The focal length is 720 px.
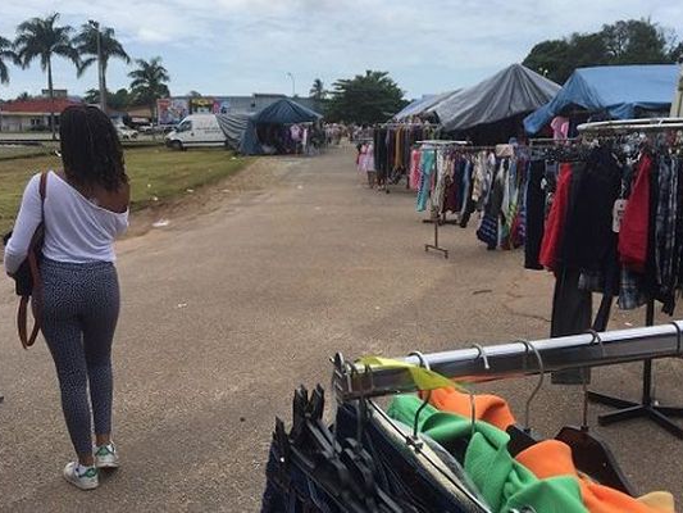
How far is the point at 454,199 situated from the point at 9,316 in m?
5.88

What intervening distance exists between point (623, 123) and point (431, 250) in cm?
582

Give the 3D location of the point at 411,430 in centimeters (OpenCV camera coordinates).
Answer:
(16, 38, 160)

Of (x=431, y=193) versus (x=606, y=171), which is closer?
(x=606, y=171)

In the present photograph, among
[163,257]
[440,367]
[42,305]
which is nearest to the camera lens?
[440,367]

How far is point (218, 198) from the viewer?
60.3ft

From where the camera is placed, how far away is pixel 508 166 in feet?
29.0

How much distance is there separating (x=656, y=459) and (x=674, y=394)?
1.06 metres

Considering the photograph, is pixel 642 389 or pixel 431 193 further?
pixel 431 193

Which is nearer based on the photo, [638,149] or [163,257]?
[638,149]

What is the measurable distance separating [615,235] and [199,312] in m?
4.16

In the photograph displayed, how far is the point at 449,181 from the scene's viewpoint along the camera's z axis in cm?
1010

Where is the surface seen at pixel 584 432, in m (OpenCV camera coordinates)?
(0.60, 0.43, 1.79)

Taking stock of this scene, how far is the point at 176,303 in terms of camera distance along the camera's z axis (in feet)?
24.6

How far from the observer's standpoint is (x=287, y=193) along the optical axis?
19427 mm

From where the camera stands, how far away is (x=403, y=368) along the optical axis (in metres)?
1.55

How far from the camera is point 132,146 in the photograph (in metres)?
48.1

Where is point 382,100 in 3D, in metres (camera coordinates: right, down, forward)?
(4.26, -16.18, 75.17)

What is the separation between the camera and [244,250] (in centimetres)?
1057

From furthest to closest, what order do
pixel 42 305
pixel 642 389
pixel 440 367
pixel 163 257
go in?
pixel 163 257, pixel 642 389, pixel 42 305, pixel 440 367

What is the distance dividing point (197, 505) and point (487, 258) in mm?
6789

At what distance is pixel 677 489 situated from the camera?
12.3 ft

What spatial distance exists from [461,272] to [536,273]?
34.6 inches
